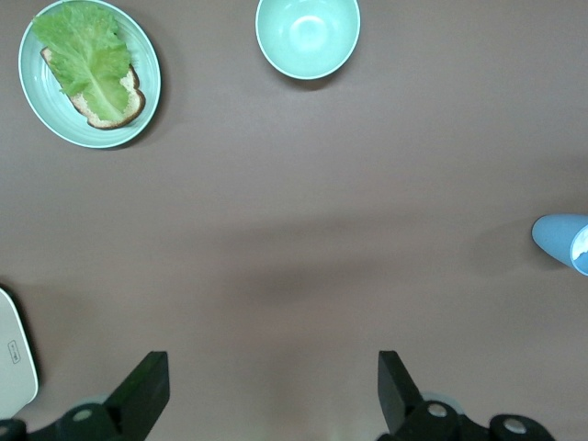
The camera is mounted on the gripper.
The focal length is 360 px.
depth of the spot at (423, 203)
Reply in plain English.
About 0.559 metres.
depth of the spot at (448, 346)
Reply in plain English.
About 0.614 metres.
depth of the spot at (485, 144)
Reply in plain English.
About 0.538 metres.
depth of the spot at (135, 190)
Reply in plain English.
About 0.559 metres.
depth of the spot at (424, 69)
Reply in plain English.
About 0.515 metres.
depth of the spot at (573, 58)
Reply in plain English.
About 0.510 metres.
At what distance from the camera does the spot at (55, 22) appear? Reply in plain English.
0.479 metres from the camera.
